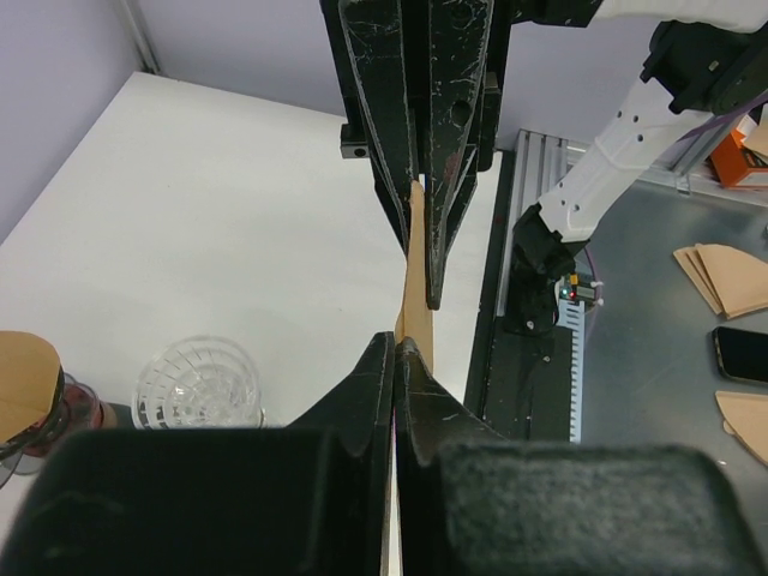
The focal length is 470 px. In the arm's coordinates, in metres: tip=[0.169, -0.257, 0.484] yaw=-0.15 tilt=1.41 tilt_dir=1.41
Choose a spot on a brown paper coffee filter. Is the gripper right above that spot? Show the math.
Brown paper coffee filter: pixel (30, 365)
Going straight down, the gripper lands at: (376, 506)
Error right in the picture ≈ -0.286 m
Error up in the picture ≈ 0.077 m
Picture right, in the arm's axes = (cos(yaw), sin(yaw)) = (cos(-0.15), sin(-0.15)) = (0.989, -0.149)
Picture up, in the arm's axes = (-sin(yaw), cos(yaw)) = (0.149, 0.989)
Move = error right · picture right + error up · picture up = -0.286 · (0.989, -0.149) + 0.077 · (0.149, 0.989) = (-0.271, 0.119) m
New position = tip + move = (0.169, -0.257) + (-0.271, 0.119) = (-0.102, -0.138) m
Length of the move = √((-0.271)² + 0.119²) = 0.296 m
Lined up (within 0.02 m)? 0.296 ≥ 0.02, so no
